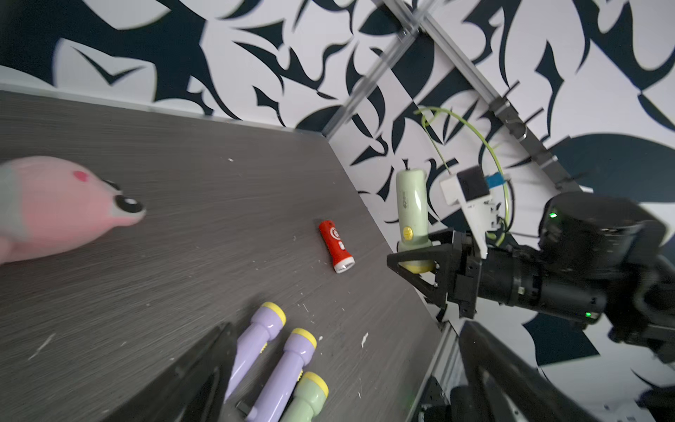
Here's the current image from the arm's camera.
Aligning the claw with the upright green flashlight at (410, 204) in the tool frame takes 8 centimetres to the right and 4 centimetres down.
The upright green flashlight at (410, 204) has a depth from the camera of 29 centimetres.
